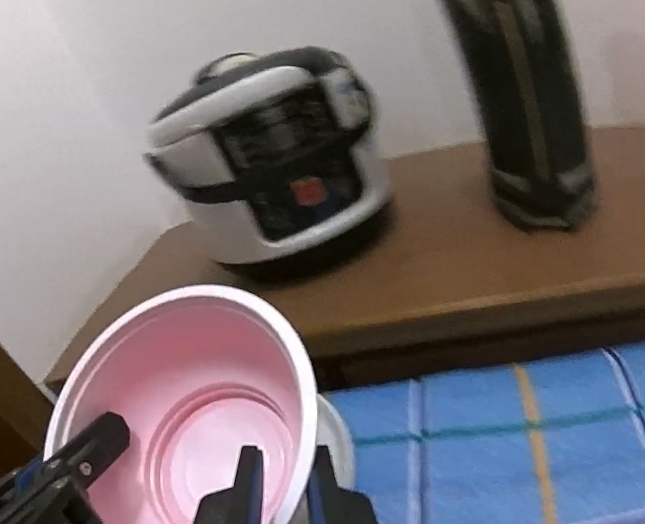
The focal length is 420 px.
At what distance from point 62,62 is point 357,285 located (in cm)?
65.6

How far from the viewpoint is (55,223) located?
51.4 centimetres

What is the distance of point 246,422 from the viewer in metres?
0.159

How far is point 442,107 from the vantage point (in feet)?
1.968

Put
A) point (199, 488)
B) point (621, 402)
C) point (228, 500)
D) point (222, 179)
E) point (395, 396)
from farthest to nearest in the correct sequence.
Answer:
point (222, 179)
point (395, 396)
point (621, 402)
point (199, 488)
point (228, 500)

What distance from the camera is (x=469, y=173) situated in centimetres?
51.0

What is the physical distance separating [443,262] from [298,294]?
13.4 centimetres

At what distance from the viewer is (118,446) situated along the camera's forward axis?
13.6cm

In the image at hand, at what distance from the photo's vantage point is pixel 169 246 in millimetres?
675

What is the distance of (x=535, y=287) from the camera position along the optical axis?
0.922 ft

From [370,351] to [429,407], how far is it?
0.241ft

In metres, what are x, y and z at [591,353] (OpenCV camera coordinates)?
(0.214, 0.058, 0.270)

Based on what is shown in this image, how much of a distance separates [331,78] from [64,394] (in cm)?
32.0

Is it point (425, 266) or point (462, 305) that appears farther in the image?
point (425, 266)

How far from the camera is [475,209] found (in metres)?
0.414

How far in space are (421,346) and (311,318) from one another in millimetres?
93

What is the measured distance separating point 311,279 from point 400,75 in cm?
38.3

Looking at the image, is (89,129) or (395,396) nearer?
(395,396)

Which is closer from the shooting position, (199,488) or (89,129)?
(199,488)

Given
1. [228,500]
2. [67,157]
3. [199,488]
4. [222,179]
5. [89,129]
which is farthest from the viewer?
[89,129]

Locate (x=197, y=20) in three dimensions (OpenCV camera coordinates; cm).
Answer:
(-18.1, -40.2, 56.6)

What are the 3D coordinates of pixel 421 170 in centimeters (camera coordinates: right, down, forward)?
(14.1, -13.4, 56.9)

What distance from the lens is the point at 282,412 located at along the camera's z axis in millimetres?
153
